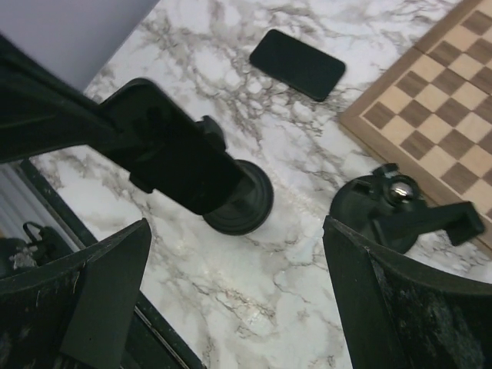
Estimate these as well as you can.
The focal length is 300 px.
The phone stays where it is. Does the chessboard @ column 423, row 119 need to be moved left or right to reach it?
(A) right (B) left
(B)
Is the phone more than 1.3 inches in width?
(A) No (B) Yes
(B)
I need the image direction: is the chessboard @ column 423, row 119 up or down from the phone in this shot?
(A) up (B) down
(B)
